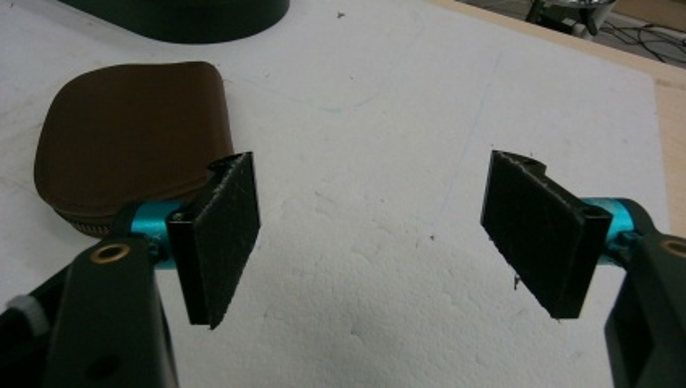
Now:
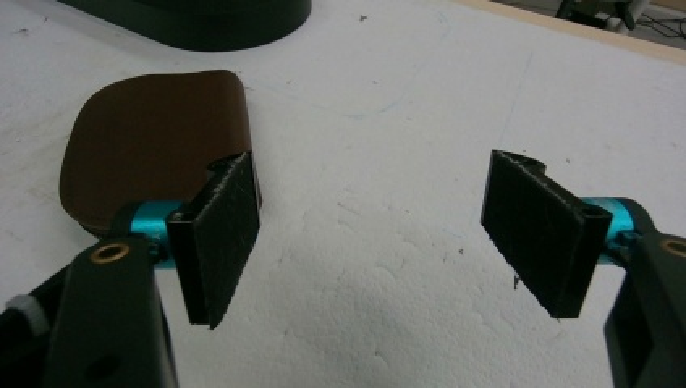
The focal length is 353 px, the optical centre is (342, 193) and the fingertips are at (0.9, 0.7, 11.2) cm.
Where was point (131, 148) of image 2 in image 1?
[109, 137]
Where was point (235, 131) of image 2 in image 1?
[216, 123]
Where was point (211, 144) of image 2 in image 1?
[192, 135]
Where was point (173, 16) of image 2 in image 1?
[150, 7]
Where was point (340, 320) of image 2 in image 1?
[318, 303]
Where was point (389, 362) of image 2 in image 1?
[364, 340]
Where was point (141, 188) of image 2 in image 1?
[120, 176]
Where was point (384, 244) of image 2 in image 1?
[359, 232]
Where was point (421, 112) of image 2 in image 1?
[396, 107]
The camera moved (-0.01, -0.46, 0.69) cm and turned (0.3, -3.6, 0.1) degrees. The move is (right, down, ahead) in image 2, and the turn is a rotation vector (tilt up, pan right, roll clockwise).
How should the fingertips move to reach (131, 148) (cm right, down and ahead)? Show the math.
Match in image 1: (109, 137)
Lens distortion: small
Corrected for the turn = (109, 137) rotated by (-0.3, 3.6, -0.1) degrees = (140, 141)
Parallax in x = 140 - 131 = 9 px, too small to triangulate
Depth ≈ 16.7 cm
Right of the camera = (x - centre x) * depth / focal length = (131 - 342) * 16.7 / 353 = -10.0 cm
Down from the camera = (y - centre y) * depth / focal length = (148 - 193) * 16.7 / 353 = -2.1 cm
Offset = (right, down, depth) - fingertips = (-10.0, -2.1, 16.7) - (0.9, 0.7, 11.2) = (-10.9, -2.8, 5.5) cm
Between the fingers? no
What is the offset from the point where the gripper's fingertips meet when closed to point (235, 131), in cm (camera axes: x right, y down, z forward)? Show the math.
Match in image 1: (216, 123)
Lens distortion: small
Corrected for the turn = (216, 123) rotated by (-0.3, 3.6, -0.1) degrees = (240, 126)
Parallax in x = 240 - 235 = 5 px, too small to triangulate
Depth ≈ 17.7 cm
Right of the camera = (x - centre x) * depth / focal length = (235 - 342) * 17.7 / 353 = -5.4 cm
Down from the camera = (y - centre y) * depth / focal length = (131 - 193) * 17.7 / 353 = -3.1 cm
Offset = (right, down, depth) - fingertips = (-5.4, -3.1, 17.7) - (0.9, 0.7, 11.2) = (-6.3, -3.8, 6.5) cm
Between the fingers? no
